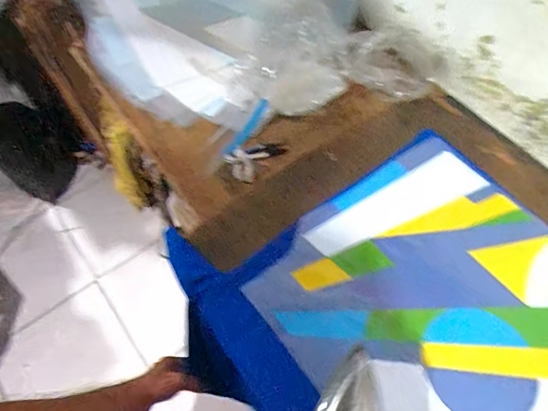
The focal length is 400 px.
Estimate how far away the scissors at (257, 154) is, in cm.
77.1
